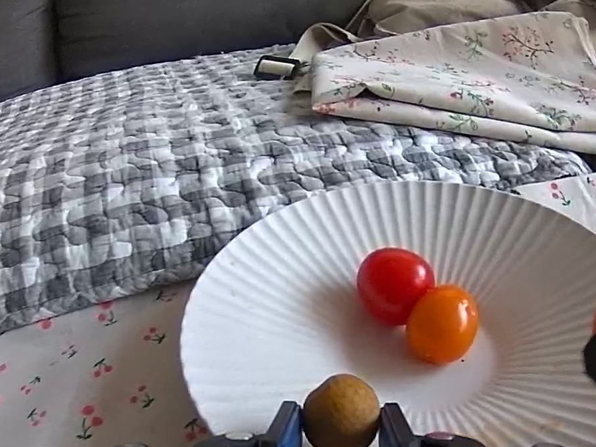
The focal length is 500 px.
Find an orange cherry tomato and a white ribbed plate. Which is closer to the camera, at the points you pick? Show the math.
Orange cherry tomato: at (442, 323), depth ≈ 22.2 cm
White ribbed plate: at (282, 264), depth ≈ 26.2 cm
Compare the depths: 22.2 < 26.2
Answer: orange cherry tomato
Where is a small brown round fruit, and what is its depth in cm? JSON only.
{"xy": [343, 414], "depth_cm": 14.2}
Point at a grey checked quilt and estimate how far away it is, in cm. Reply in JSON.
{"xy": [96, 184], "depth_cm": 29.5}
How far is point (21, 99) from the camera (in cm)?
57.5
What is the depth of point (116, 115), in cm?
39.9
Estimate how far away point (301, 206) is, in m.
0.285
